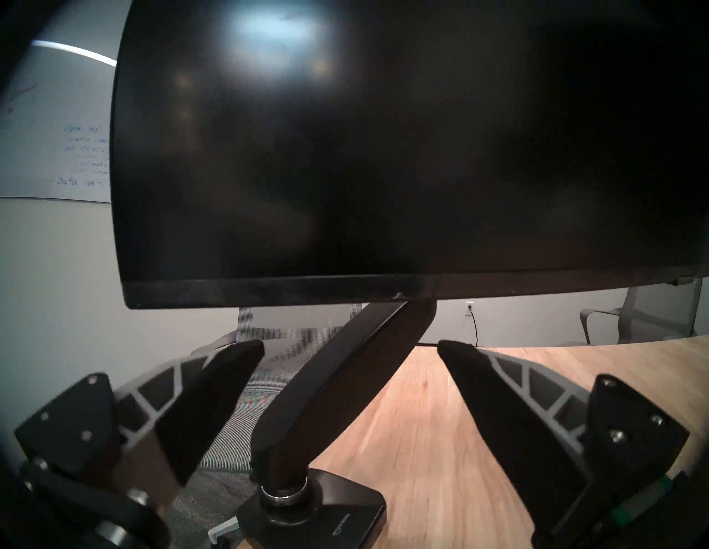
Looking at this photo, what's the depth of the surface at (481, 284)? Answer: roughly 112 millimetres
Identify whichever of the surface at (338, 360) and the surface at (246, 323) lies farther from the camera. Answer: the surface at (246, 323)
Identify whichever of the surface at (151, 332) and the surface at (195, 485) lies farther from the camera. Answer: the surface at (151, 332)
